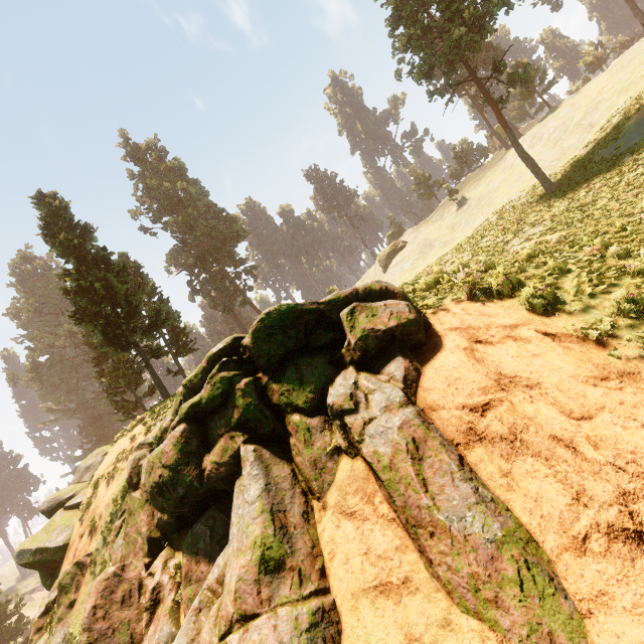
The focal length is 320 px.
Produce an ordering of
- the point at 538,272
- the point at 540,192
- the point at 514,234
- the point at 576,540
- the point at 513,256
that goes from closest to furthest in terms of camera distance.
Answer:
1. the point at 576,540
2. the point at 538,272
3. the point at 513,256
4. the point at 514,234
5. the point at 540,192

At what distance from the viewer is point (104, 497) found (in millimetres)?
12734

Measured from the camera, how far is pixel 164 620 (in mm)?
7445

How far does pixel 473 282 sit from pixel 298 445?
625cm

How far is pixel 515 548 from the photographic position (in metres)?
3.95

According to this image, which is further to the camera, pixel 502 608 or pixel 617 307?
pixel 617 307

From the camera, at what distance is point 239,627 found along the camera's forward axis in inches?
186

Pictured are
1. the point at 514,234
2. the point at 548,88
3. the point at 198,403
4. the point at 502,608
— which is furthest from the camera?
the point at 548,88

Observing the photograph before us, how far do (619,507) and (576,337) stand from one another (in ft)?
9.43

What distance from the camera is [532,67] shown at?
4503 centimetres

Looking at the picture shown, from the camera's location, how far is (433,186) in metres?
65.6

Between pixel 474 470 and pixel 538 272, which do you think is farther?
pixel 538 272

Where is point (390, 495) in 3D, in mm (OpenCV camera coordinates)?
(1060, 2670, 4953)

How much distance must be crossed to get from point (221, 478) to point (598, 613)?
6.64m

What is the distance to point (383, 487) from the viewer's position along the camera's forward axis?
5.18 metres

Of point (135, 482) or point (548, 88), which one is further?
point (548, 88)

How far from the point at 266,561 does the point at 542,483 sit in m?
4.32

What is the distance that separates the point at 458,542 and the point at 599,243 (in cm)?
902

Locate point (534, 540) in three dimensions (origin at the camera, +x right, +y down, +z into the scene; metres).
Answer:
(2.70, 2.77, 4.08)

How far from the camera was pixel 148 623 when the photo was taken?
7652mm

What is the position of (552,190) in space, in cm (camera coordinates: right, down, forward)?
(1810, -1029, 2523)

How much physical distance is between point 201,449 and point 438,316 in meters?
6.58

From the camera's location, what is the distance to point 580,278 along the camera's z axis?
7359 mm
